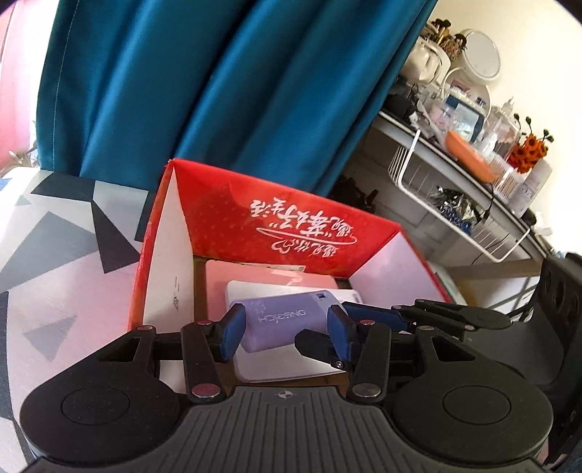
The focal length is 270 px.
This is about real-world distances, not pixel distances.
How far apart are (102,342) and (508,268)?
94.0cm

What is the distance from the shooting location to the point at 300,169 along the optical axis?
0.434m

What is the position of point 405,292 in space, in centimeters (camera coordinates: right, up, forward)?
(15.2, -5.9, 31.7)

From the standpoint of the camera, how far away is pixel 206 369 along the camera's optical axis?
69mm

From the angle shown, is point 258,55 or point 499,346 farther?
point 258,55

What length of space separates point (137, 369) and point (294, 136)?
402 millimetres

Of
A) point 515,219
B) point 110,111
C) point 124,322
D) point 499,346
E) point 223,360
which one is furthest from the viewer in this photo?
point 515,219

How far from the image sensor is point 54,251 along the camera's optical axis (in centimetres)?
22.8

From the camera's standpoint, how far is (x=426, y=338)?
0.084 metres

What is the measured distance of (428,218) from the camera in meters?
1.041

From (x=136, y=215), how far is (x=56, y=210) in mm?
123

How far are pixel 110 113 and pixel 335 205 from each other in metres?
0.302

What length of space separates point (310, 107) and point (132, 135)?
259 mm

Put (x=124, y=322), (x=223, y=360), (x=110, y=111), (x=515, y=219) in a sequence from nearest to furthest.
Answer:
(x=223, y=360), (x=124, y=322), (x=110, y=111), (x=515, y=219)

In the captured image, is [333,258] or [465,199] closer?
[333,258]

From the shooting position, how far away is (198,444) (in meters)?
0.041

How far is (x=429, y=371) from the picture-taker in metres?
0.063

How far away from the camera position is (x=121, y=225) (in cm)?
30.8

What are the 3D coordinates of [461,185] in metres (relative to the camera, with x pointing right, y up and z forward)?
(0.363, 0.126, 0.467)

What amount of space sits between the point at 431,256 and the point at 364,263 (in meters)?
0.910

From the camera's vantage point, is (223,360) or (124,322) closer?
(223,360)

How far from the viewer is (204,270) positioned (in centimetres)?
29.5

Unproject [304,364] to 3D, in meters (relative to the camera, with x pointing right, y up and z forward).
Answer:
(0.018, -0.114, 0.244)
